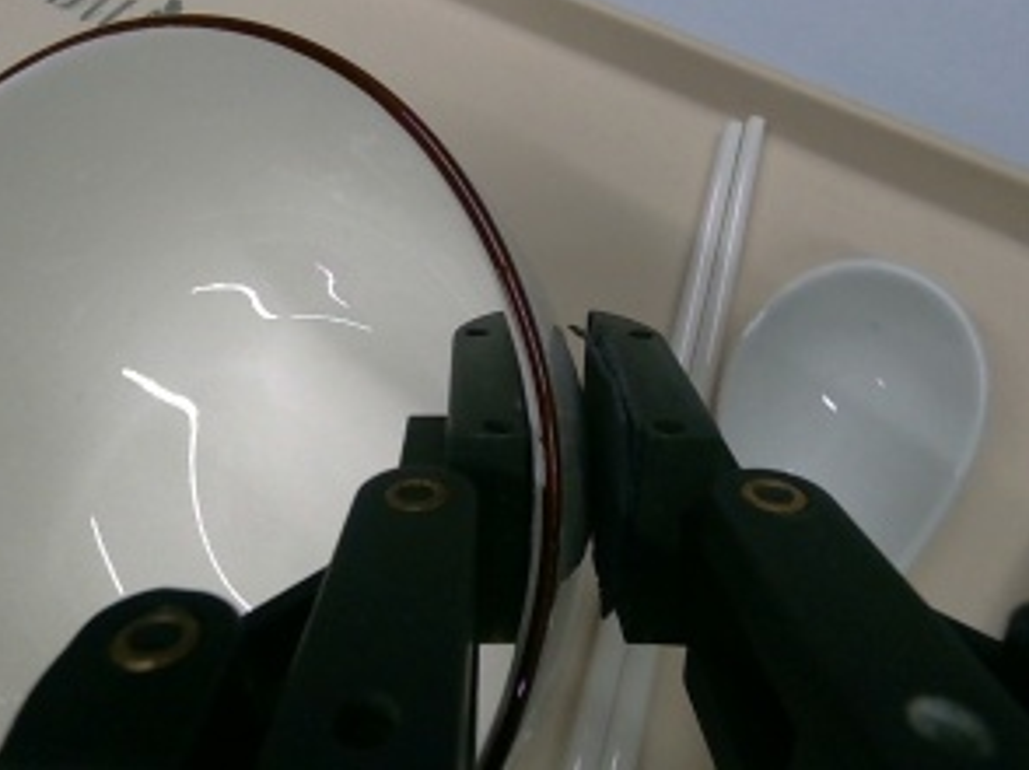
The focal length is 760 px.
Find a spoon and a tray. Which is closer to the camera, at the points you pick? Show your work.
Spoon: pixel (848, 407), depth ≈ 14.6 cm
Tray: pixel (575, 103), depth ≈ 17.5 cm
Compare the depths: 14.6 < 17.5
Closer: spoon
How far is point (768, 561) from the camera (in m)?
0.06
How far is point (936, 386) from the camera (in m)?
0.14
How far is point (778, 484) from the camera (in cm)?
7.2
